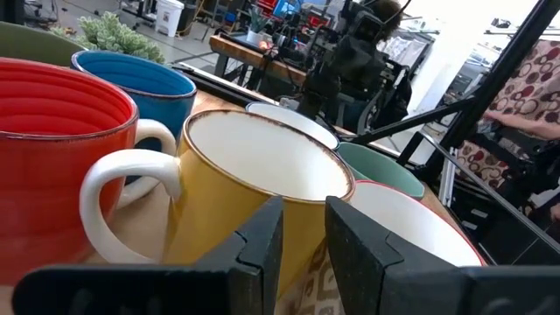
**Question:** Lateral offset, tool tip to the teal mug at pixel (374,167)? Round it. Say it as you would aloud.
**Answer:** right: eight centimetres

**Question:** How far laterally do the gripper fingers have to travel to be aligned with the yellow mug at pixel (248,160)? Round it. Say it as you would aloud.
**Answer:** left: three centimetres

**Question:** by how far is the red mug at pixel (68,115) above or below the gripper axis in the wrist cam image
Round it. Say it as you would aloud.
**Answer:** up: two centimetres

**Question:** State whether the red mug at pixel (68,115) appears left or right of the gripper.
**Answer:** left

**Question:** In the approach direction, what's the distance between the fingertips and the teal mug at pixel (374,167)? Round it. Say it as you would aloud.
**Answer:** seventeen centimetres

